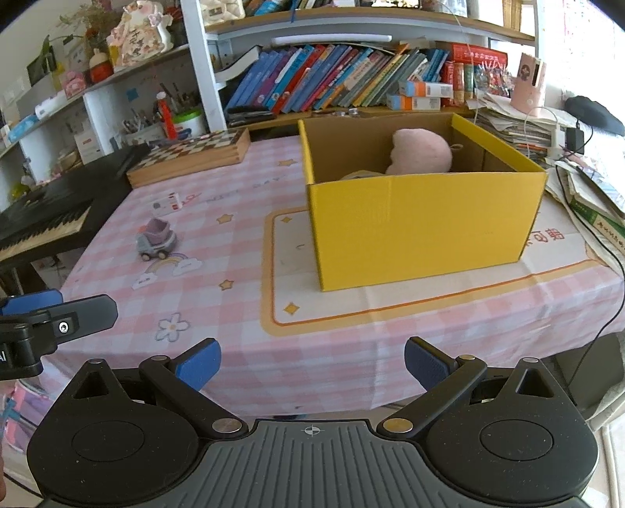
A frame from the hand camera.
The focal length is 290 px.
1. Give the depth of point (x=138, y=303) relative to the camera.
Relative to the camera, point (x=138, y=303) sits at a depth of 305 millimeters.
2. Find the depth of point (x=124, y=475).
In camera coordinates, point (x=124, y=475) has a depth of 35 millimeters.
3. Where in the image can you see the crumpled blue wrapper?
I can't answer that: there isn't a crumpled blue wrapper in the photo.
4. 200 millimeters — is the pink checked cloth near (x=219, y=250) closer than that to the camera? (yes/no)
No.
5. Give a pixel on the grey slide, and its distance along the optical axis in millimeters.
I can't see the grey slide here.
